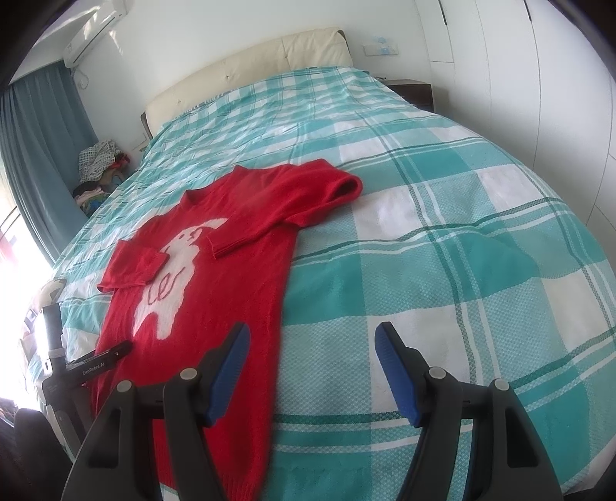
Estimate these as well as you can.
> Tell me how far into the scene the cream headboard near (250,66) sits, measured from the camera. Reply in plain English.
About 113.1 cm.
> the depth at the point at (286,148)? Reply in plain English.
The depth is 49.5 cm.
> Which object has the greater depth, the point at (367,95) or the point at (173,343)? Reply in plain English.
The point at (367,95).
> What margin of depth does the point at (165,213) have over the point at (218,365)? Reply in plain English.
Around 37.3 cm deeper.
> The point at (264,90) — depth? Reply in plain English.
Depth: 112.4 cm.
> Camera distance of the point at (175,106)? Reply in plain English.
It's roughly 127.2 cm from the lens.
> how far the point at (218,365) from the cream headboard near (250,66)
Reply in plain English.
Best guess: 176.5 cm.
